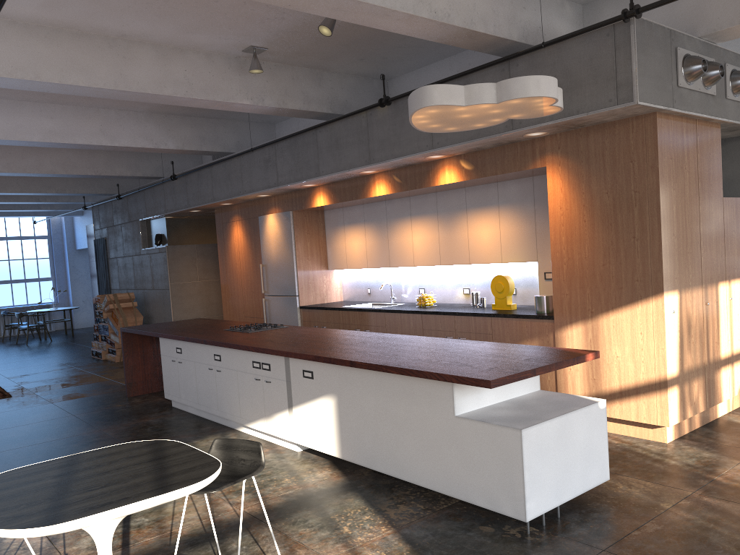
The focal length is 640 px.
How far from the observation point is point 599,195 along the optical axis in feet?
18.1

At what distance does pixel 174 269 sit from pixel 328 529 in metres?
8.86

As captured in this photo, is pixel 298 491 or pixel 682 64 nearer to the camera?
pixel 298 491

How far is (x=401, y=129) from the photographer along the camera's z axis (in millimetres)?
6661

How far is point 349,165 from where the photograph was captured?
7.39 m

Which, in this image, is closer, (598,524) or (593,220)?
(598,524)

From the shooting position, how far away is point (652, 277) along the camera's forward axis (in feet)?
17.2

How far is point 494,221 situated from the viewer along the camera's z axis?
282 inches

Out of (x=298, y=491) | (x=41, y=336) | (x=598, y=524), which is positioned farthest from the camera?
(x=41, y=336)

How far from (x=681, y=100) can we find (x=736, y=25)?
720 mm

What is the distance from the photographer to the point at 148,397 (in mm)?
8650

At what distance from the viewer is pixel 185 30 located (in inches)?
239

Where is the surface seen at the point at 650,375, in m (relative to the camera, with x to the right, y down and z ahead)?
(2.10, 0.70, 5.33)

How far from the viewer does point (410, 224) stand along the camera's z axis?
823 cm

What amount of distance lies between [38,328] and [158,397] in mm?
11707

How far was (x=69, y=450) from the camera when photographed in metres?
6.32

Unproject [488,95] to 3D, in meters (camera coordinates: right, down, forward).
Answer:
(0.58, -1.26, 4.12)

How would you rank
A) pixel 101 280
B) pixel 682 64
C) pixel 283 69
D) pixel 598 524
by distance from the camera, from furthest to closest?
pixel 101 280 → pixel 283 69 → pixel 682 64 → pixel 598 524

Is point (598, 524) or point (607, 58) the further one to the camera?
point (607, 58)

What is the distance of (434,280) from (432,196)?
1.11m

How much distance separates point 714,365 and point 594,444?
7.39 ft

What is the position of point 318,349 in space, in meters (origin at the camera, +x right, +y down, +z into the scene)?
(-0.67, 0.49, 5.42)

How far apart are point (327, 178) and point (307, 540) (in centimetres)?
500
